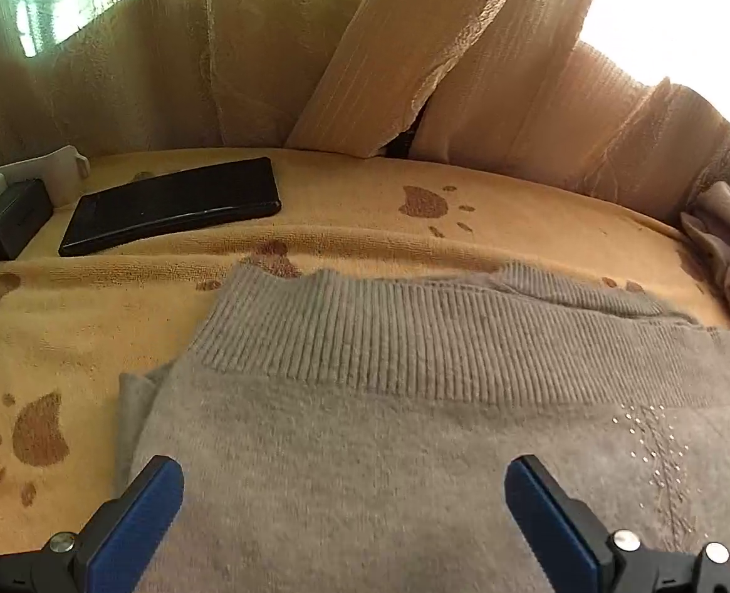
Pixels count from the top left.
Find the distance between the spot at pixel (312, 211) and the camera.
It's about 250 millimetres away.
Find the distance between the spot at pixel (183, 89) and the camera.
It's about 268 millimetres away.
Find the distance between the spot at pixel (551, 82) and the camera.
It's about 246 millimetres away.
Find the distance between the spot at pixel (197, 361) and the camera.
It's about 146 millimetres away.
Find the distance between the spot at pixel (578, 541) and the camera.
It's about 61 millimetres away.
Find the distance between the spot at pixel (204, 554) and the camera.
It's about 94 millimetres away.
